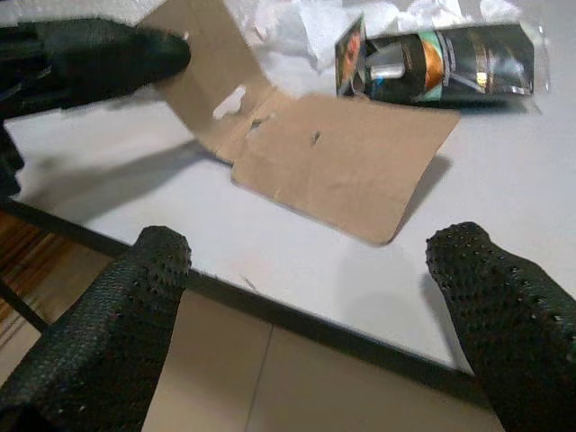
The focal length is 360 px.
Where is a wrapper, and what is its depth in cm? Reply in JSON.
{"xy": [442, 58], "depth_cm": 17.3}
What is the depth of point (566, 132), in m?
0.161
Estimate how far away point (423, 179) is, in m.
0.148
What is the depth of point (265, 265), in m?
0.128
